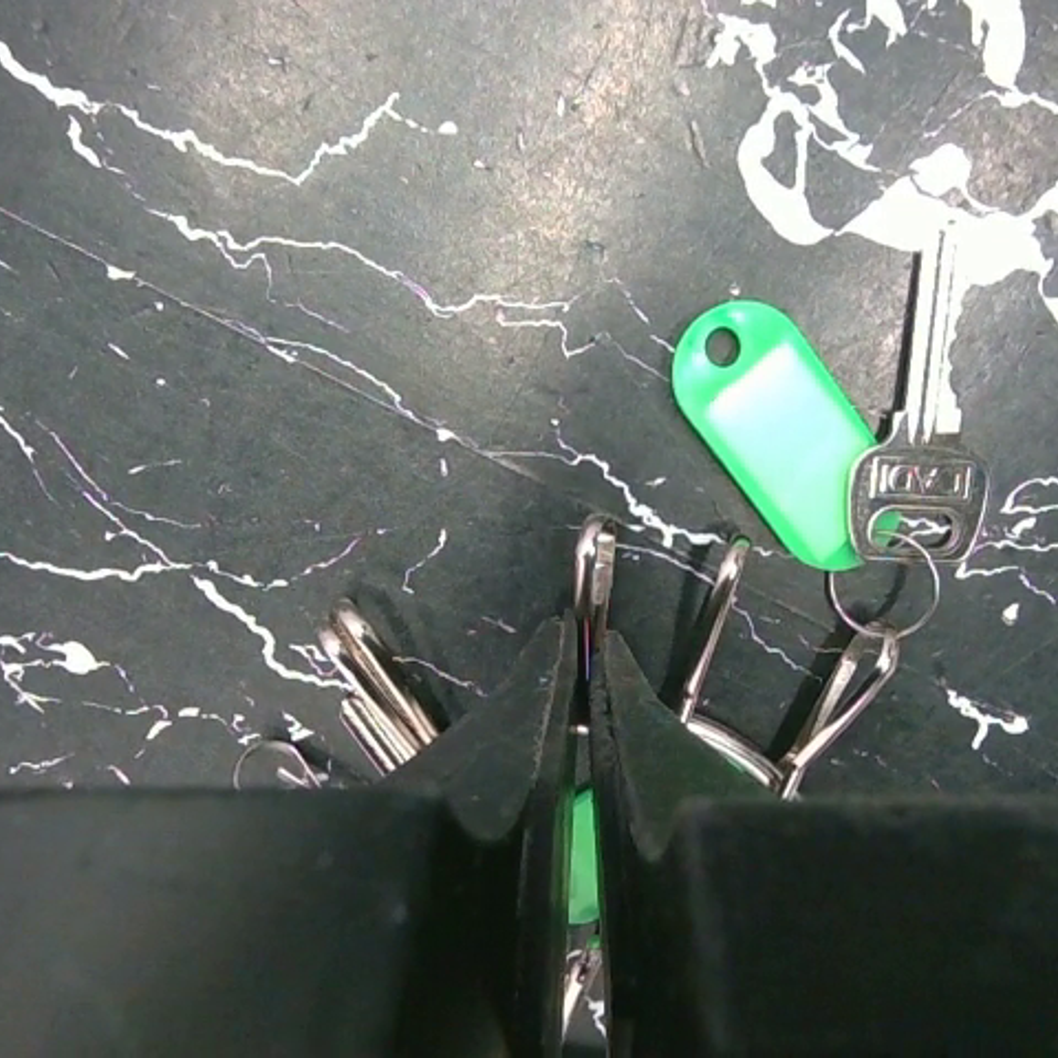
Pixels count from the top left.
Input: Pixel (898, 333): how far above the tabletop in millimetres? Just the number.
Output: 0
